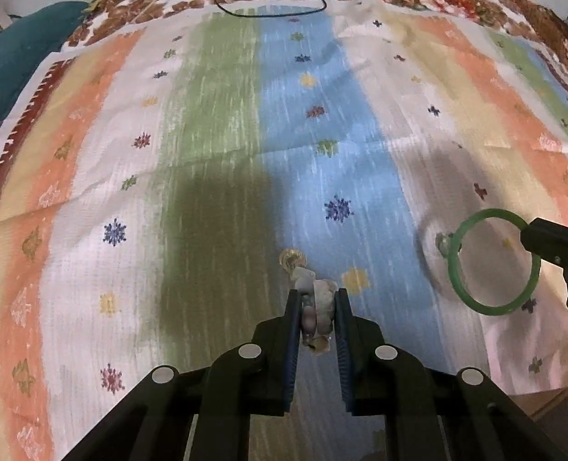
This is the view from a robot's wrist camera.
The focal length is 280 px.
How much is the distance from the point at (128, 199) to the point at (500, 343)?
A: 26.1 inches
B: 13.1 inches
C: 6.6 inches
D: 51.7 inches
B
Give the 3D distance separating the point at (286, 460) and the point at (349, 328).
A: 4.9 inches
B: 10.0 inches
A
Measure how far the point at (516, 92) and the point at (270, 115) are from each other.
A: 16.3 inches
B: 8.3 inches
A
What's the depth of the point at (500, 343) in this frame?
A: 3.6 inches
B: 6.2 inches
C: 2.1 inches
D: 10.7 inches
B
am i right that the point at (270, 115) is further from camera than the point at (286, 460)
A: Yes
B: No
A
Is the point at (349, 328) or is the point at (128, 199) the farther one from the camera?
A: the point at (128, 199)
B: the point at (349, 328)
A
